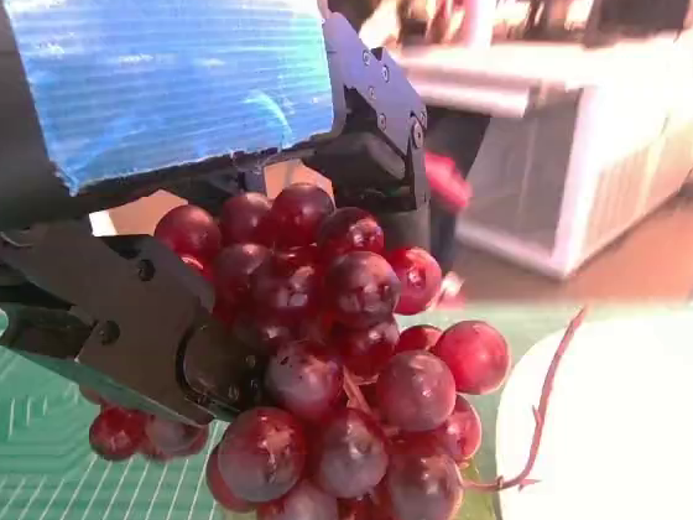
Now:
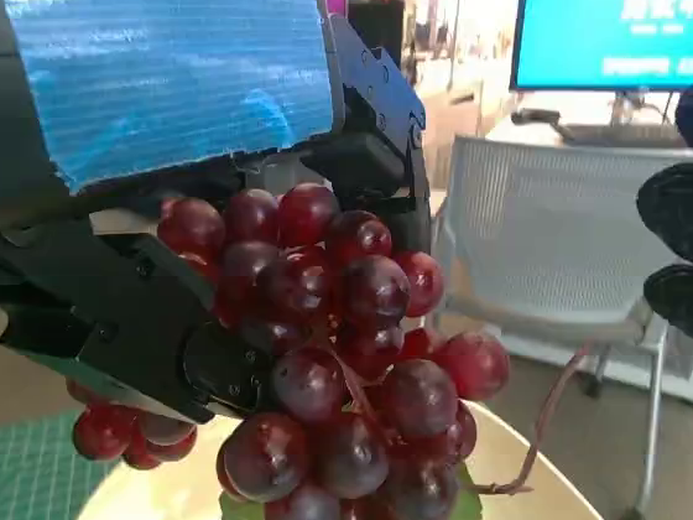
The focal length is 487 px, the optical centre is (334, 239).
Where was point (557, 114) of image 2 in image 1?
out of view
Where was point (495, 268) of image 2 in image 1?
out of view
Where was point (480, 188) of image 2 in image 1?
out of view
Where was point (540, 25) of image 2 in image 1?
out of view
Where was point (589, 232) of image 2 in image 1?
out of view
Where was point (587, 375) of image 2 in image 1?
out of view
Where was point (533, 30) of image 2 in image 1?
out of view
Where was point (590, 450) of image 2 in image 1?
out of view
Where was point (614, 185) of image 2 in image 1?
out of view
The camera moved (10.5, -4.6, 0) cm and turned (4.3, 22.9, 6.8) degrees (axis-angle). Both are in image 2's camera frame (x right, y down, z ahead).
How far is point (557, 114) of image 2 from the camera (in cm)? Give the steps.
Match in image 1: out of view, so can't triangulate
Depth: about 139.5 cm
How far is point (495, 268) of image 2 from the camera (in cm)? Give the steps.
Match in image 1: out of view, so can't triangulate
Depth: about 107.0 cm
